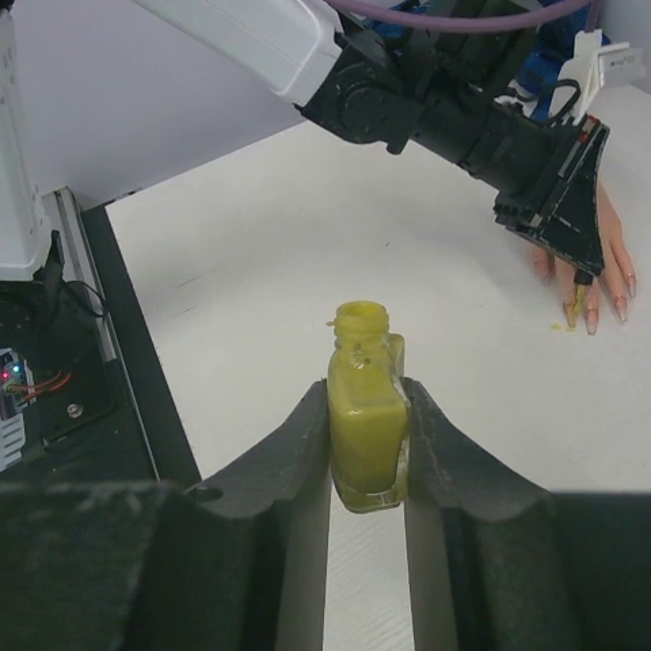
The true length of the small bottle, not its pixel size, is 48mm.
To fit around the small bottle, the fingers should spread 17mm.
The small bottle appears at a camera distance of 110mm.
